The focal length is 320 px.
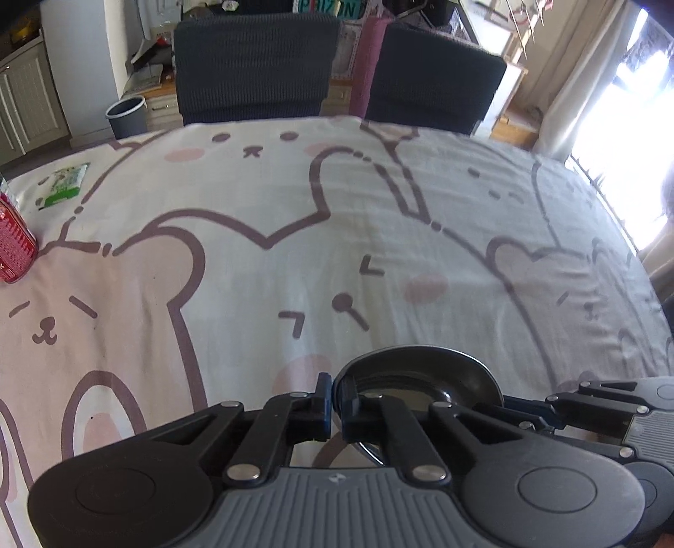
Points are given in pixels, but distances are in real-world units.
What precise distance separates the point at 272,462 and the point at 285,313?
7.40 inches

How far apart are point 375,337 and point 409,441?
7.06 inches

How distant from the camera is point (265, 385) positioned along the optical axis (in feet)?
0.718

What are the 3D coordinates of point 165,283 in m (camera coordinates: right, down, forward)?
(-0.146, -0.021, 0.241)

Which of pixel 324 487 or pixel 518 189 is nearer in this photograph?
pixel 324 487

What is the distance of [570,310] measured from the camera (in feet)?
1.012

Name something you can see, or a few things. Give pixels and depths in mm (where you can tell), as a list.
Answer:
- green packet (63, 186)
- grey bin (127, 116): 1183 mm
- red can (13, 249)
- bear-print tablecloth (295, 253): 276 mm
- shiny metal bowl (421, 380): 194 mm

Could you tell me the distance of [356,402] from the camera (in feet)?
0.367

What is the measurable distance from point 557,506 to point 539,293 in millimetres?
336

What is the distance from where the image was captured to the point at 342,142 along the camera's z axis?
366mm

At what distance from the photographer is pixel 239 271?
0.849 feet

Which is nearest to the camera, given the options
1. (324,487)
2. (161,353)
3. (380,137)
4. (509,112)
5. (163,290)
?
(324,487)

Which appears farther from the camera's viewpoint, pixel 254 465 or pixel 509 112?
pixel 509 112

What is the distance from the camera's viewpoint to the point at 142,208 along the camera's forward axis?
273mm

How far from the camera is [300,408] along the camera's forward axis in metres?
0.106

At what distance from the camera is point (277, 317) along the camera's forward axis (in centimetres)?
24.5

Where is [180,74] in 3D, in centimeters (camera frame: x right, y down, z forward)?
(-35.8, -53.7, 50.7)

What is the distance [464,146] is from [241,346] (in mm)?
444
